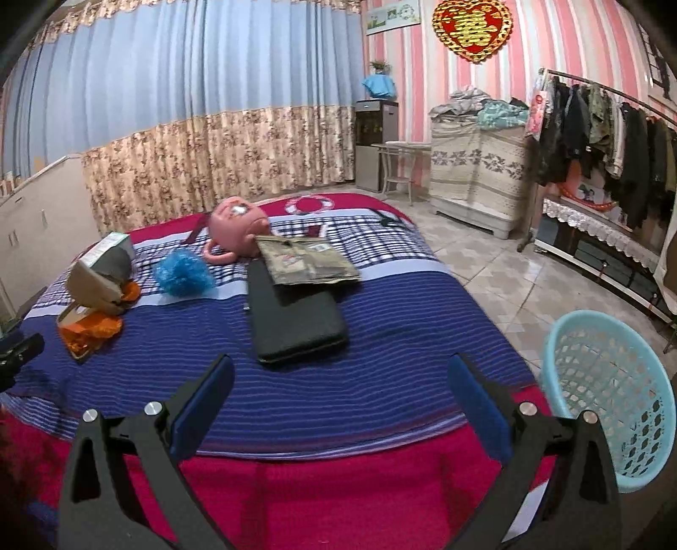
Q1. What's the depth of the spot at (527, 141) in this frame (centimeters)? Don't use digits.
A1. One hundred twenty-one centimetres.

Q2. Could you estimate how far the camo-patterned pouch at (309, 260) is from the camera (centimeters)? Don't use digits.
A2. Twenty-eight centimetres.

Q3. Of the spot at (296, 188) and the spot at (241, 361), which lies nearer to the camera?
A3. The spot at (241, 361).

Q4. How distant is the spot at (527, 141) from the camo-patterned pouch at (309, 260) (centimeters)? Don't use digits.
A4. One hundred eighty-one centimetres.

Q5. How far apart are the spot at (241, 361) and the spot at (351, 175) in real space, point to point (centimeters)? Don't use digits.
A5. Three hundred two centimetres.

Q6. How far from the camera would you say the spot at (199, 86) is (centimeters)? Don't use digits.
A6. One hundred fifty-five centimetres.

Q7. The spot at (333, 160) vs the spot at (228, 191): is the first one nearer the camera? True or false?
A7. False.

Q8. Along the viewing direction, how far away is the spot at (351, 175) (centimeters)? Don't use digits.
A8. Two hundred ninety-two centimetres.

